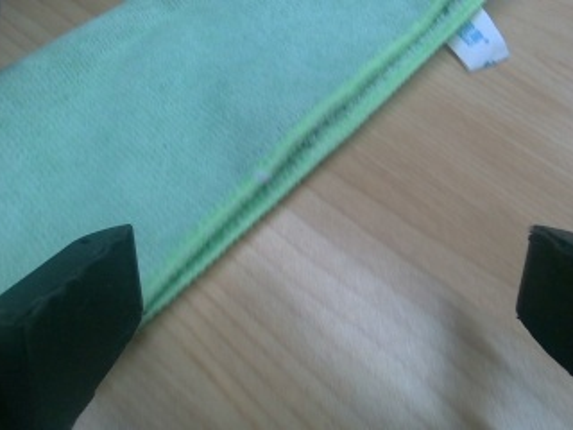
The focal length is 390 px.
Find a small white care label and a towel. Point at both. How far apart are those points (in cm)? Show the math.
Small white care label: pixel (477, 43), depth: about 16.6 cm
Towel: pixel (163, 120), depth: about 15.1 cm
Difference across the image: about 13.4 cm
Depth difference = 16.6 - 15.1 = 1.5 cm
Distance = sqrt(difference across the image^2 + depth difference^2) = sqrt(13.4^2 + 1.5^2) = 13.5 cm
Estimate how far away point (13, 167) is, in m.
0.140
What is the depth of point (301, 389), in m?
0.107
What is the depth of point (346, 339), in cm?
11.3
